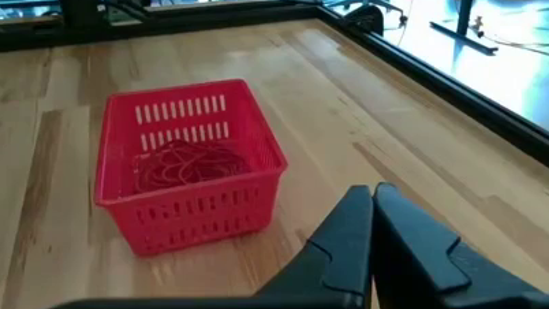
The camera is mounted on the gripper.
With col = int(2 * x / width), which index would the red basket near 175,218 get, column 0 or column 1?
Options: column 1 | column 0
column 0
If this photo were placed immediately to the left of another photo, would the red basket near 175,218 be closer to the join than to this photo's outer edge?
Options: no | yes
no
